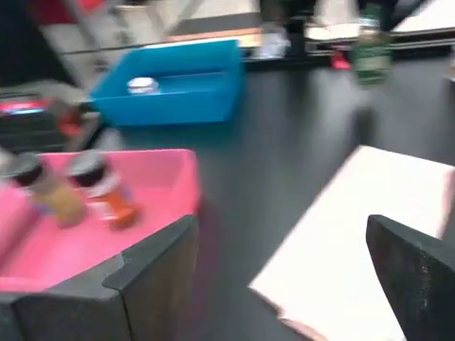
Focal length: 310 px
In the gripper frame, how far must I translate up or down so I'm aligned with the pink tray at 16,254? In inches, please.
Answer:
Down by 7.1 in.
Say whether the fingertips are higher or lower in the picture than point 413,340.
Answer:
Higher.
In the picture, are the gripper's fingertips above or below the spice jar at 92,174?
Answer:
Below.
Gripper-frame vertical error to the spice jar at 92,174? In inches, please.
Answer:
Down by 2.4 in.
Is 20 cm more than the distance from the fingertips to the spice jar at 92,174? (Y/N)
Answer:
N
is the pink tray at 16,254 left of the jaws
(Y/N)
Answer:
Y
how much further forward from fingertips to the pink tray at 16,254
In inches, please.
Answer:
Approximately 9.5 in.
